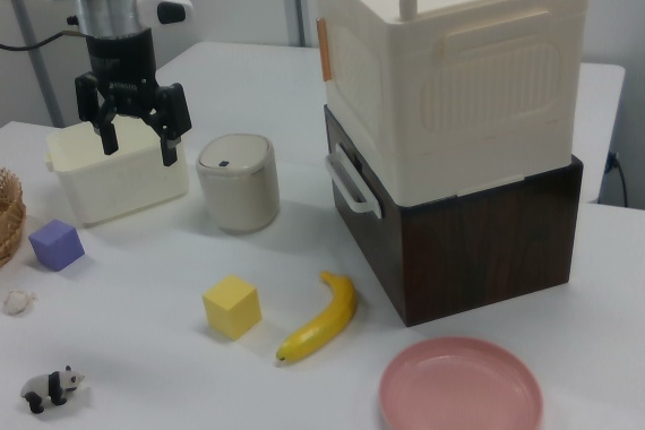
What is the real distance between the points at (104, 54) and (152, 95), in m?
0.071
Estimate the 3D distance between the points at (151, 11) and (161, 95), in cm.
9.5
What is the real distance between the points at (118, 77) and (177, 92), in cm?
6.9
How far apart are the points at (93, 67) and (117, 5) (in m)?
0.088
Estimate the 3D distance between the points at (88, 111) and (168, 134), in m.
0.118
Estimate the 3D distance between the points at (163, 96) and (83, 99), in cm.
12.6
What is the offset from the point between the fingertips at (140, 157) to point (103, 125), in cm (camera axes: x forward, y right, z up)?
-1.2, -4.5, 4.1
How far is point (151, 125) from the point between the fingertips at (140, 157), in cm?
7.0
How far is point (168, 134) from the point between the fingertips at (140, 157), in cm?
7.3
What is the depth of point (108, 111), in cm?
84.1
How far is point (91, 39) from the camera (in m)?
0.796
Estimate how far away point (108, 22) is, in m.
0.749
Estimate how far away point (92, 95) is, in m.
0.862
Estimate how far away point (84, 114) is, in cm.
86.9
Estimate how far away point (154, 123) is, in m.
0.823
